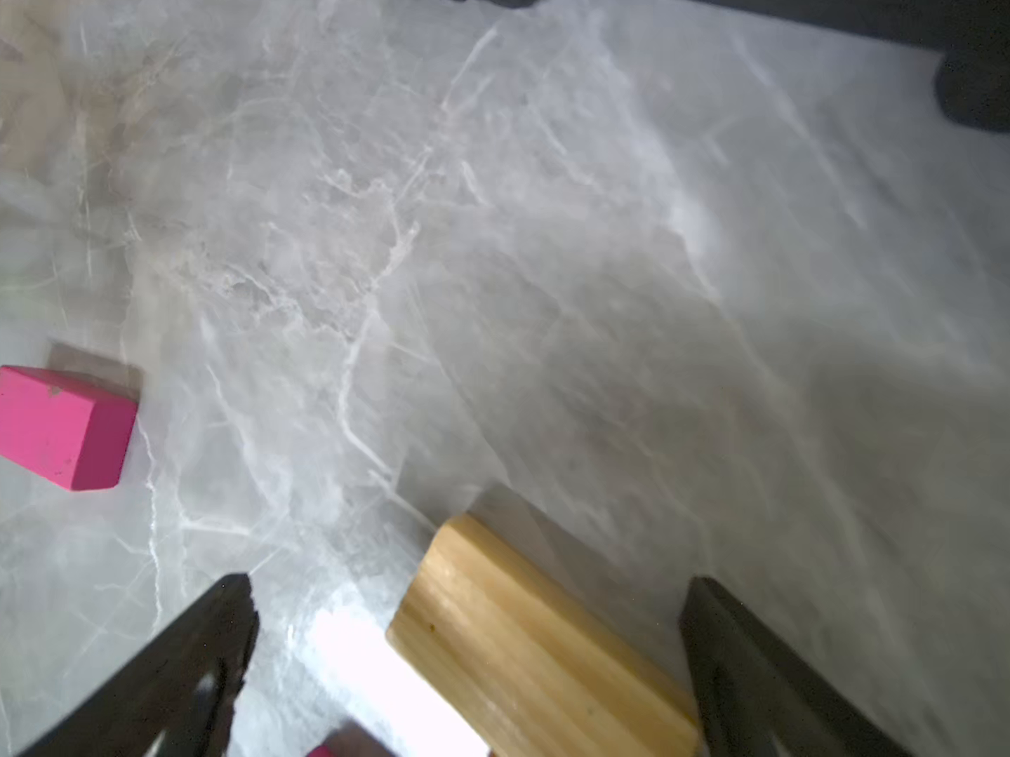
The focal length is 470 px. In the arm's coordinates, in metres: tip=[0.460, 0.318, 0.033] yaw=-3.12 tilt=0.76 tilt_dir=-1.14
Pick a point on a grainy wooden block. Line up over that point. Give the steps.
Grainy wooden block: at (529, 660)
Going straight down, the gripper lands at: (481, 597)
Gap right in the picture ~ 0.011 m
Gap up in the picture ~ -0.009 m
Picture right, in the arm's axes = (cos(yaw), sin(yaw)) = (cos(-3.12), sin(-3.12)) = (-1.000, -0.022)
Picture up, in the arm's axes = (-sin(yaw), cos(yaw)) = (0.022, -1.000)
Move = gap right * picture right + gap up * picture up = 0.011 * (-1.000, -0.022) + (-0.009) * (0.022, -1.000) = (-0.011, 0.009) m
Goal = tip + move = (0.460, 0.318) + (-0.011, 0.009) = (0.449, 0.327) m
Distance to move = sqrt((-0.011)**2 + 0.009**2) = 0.014 m
Lined up before moving (within 0.02 m)? 0.014 < 0.02, so yes
